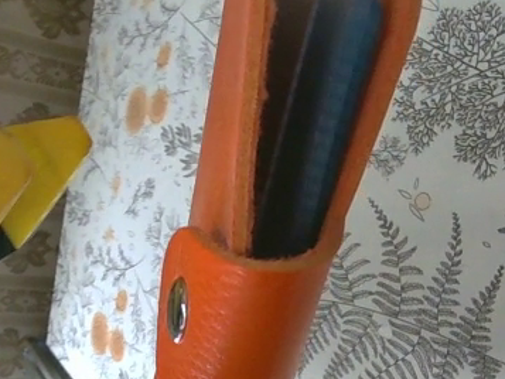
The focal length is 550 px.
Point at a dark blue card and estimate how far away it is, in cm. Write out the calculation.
Pixel: (334, 102)
Edge pixels: (264, 114), (354, 124)
Apparent size = √((354 − 264)² + (124 − 114)²) = 91 px
True size ≈ 1.1 cm
Distance from the camera = focal length × true size / apparent size = 550 × 1.1 / 91 = 6.6 cm
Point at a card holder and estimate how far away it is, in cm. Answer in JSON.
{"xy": [260, 327], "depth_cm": 7.0}
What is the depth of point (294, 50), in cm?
7.0
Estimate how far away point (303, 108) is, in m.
0.070
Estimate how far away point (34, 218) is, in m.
0.247
